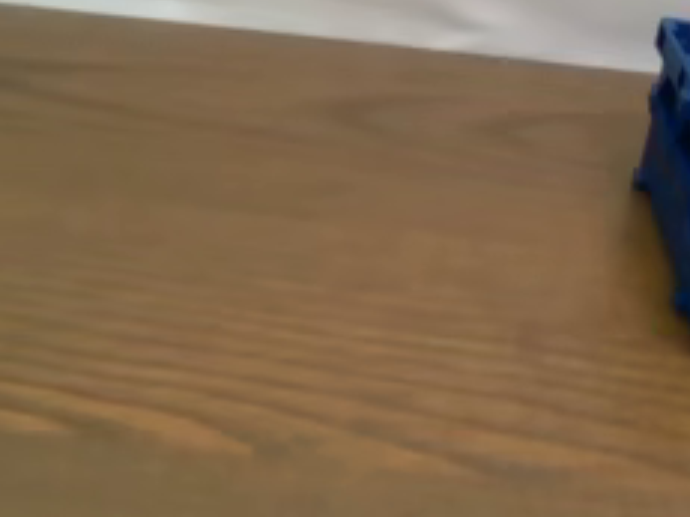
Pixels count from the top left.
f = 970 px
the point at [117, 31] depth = 23.4 inches.
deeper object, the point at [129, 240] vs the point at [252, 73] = The point at [252, 73].
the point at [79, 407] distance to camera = 13.3 inches.
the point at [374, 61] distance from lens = 23.2 inches.
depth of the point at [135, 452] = 12.7 inches.
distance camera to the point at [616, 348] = 15.0 inches.
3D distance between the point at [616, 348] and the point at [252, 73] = 11.0 inches.
